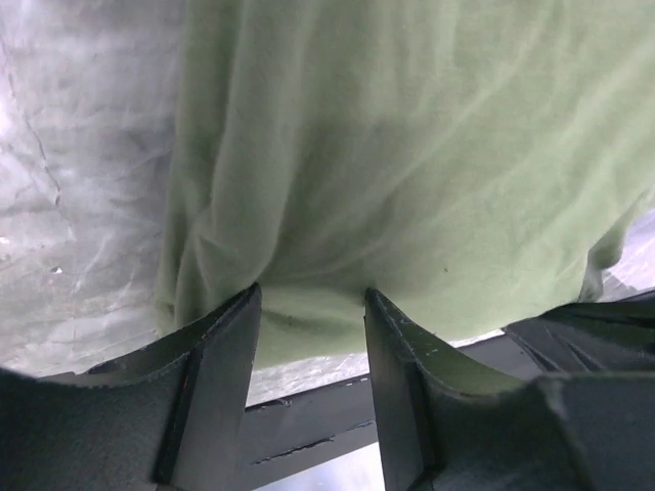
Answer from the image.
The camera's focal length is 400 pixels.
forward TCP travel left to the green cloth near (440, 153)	0.5 inches
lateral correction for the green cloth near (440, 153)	right
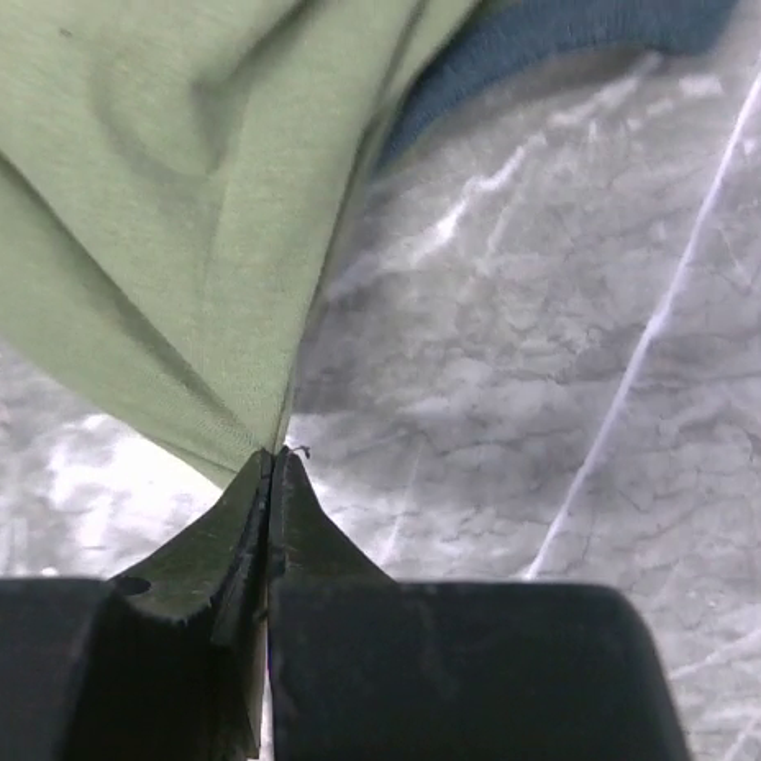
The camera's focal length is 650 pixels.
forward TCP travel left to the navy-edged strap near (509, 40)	3.1 inches
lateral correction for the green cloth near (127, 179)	left
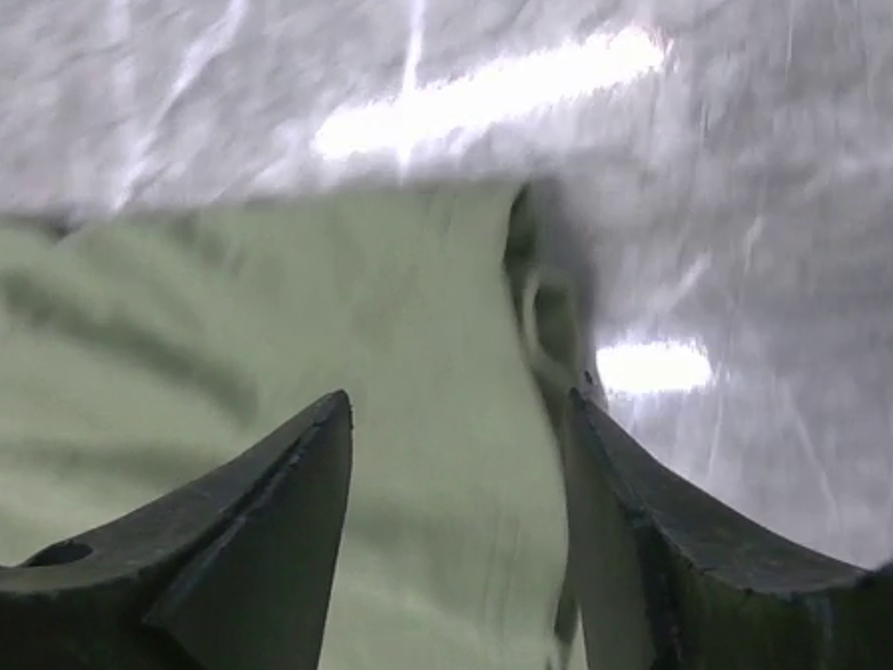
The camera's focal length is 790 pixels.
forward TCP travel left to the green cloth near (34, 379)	3.7 inches
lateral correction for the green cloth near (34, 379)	left
